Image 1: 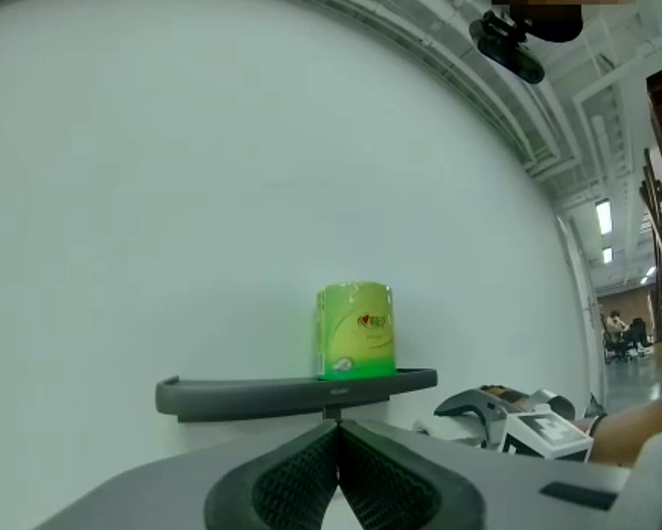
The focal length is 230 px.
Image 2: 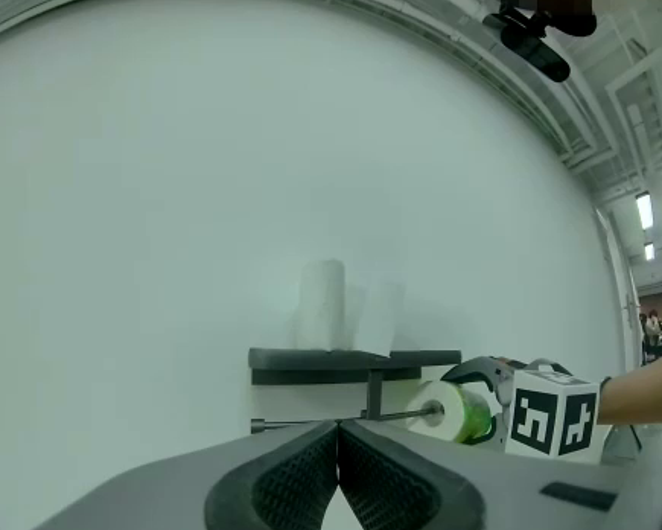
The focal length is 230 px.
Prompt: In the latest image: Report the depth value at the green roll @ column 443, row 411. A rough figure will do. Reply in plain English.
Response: About 24 centimeters.

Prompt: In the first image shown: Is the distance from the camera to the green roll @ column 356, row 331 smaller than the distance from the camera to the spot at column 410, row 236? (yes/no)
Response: yes

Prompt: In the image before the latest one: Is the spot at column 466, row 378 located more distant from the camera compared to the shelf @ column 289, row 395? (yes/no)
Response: yes

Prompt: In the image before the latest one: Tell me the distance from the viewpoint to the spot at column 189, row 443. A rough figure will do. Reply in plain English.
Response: I'd say 17 centimeters.

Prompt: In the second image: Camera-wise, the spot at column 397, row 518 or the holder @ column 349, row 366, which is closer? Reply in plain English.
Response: The spot at column 397, row 518 is in front.

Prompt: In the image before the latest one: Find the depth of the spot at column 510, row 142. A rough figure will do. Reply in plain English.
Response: Around 162 centimeters.

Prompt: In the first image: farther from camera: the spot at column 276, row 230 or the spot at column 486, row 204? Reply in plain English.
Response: Farther: the spot at column 486, row 204

